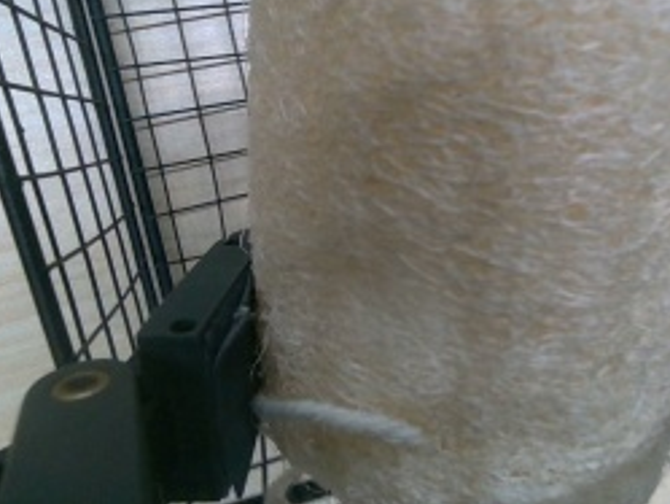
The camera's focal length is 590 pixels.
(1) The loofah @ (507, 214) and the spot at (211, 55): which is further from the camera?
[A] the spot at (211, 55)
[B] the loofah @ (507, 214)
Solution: A
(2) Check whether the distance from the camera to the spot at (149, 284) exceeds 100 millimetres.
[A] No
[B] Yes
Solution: B
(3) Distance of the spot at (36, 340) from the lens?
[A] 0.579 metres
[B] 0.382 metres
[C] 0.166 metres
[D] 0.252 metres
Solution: C
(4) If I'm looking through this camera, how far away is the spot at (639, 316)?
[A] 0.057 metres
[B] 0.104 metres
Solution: A
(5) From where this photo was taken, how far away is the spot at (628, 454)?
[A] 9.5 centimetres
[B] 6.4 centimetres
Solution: B
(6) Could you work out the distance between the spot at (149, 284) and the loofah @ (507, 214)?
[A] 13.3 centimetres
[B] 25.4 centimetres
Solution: A
